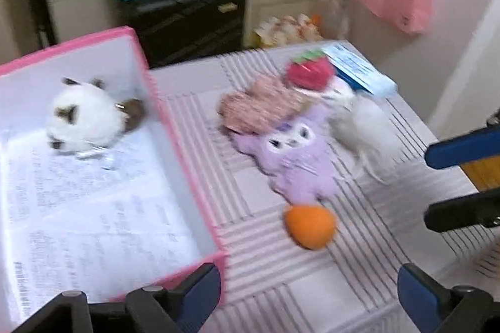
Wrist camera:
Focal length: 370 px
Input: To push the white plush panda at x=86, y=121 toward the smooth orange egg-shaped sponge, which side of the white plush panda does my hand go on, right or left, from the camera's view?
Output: Left.
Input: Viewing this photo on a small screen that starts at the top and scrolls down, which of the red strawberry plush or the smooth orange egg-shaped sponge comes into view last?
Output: The smooth orange egg-shaped sponge.
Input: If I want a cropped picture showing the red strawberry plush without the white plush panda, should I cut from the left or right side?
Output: Left.
